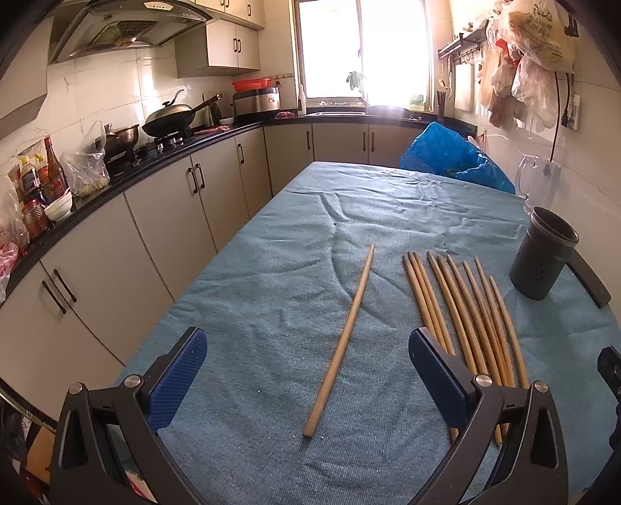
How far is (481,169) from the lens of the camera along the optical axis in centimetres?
53.8

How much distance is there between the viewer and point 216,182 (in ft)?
3.730

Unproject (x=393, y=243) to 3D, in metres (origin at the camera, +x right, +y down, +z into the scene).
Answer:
(0.117, -0.022, 0.313)

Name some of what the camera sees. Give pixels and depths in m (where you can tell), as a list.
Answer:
- lone chopstick [343, 340]: 0.194 m
- blue cloth [271, 295]: 0.248 m
- dark utensil holder [543, 256]

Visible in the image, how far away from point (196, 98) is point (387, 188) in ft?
5.850

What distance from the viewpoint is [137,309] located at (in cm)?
74.9

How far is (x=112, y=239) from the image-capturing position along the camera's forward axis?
60.9 cm

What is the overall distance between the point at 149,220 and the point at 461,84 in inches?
79.32

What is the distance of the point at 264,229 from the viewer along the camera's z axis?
35.3cm

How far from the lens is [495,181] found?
0.551m

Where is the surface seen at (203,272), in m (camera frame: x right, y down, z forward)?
(-0.132, 0.016, 0.279)

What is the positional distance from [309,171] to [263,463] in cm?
57.6

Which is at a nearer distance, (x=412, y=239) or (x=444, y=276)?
(x=444, y=276)

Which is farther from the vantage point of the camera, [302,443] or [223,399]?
[223,399]

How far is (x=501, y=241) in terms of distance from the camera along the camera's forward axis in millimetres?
308

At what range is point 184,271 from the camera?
1018mm

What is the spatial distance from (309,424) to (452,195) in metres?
0.515

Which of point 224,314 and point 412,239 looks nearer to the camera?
point 224,314
